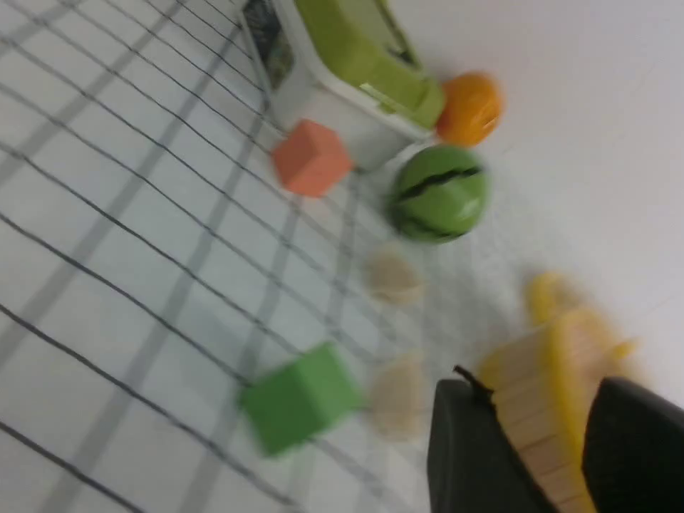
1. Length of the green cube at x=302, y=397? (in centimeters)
4.7 cm
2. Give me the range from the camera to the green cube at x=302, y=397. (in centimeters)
26.6 cm
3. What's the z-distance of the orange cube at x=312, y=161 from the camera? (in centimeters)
40.1 cm
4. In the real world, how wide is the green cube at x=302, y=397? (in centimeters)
3.0 cm
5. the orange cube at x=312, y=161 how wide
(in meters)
0.043 m
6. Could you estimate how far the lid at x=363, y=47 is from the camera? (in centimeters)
42.1 cm
